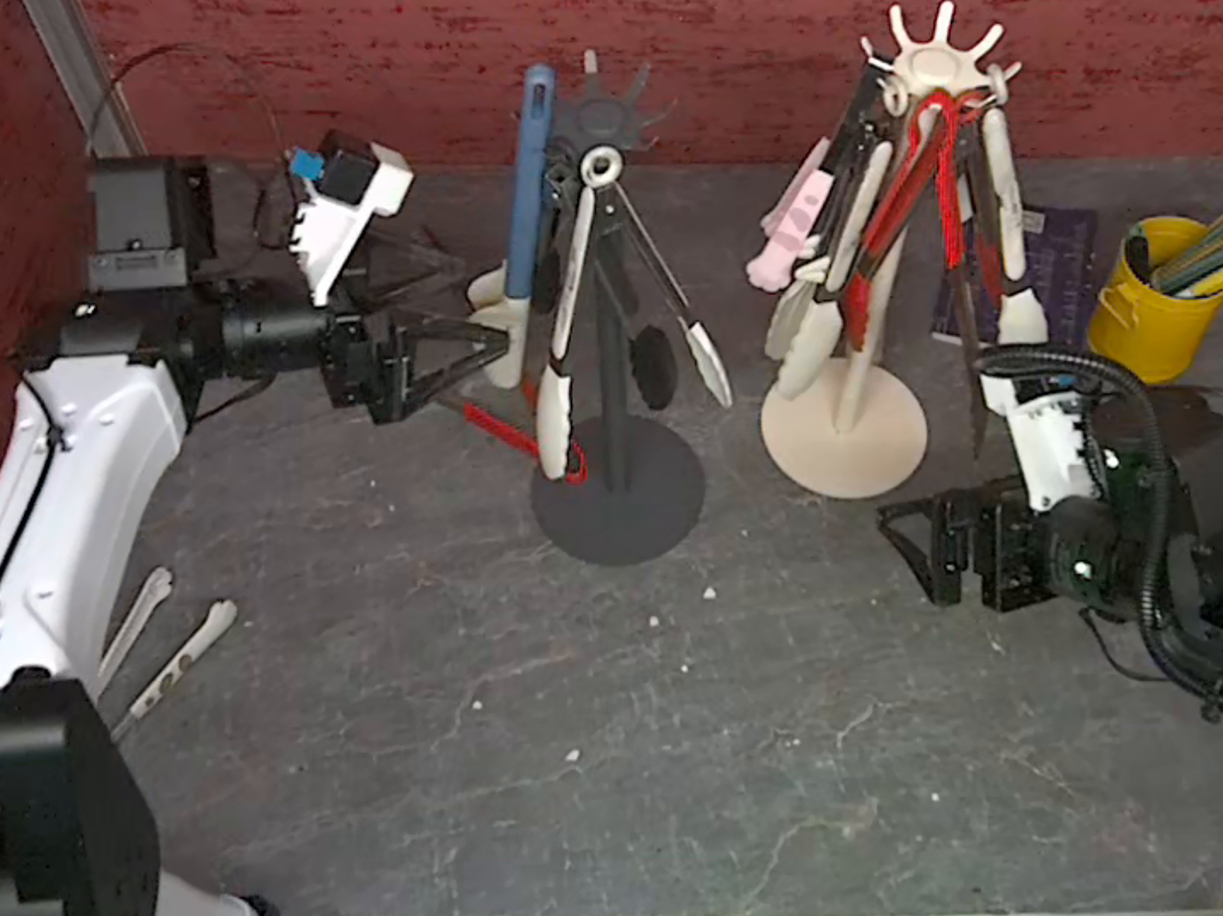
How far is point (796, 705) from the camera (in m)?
0.898
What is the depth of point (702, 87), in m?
1.169
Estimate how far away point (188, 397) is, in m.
0.612
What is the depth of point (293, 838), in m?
0.838
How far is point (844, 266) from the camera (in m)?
0.802
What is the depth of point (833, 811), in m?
0.849
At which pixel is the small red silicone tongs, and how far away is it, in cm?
(944, 108), 70.4 cm
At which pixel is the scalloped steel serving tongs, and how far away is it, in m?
(808, 315), 0.822 m
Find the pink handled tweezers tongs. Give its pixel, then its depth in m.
(789, 232), 0.800 m
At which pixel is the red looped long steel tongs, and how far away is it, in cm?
(958, 114), 72.3 cm
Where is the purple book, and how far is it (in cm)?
(1063, 252), 116.0 cm
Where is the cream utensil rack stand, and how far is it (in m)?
(844, 431), 1.038 m
